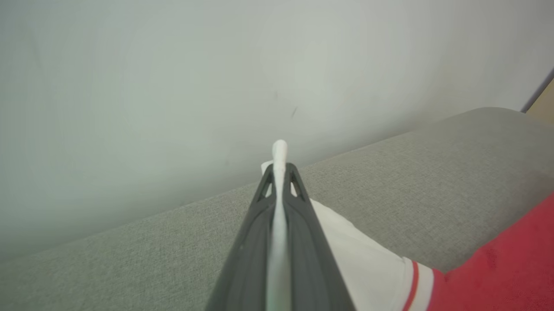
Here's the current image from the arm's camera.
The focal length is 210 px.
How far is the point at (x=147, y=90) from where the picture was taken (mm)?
about 233 millimetres
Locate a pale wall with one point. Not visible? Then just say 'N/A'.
(x=173, y=87)
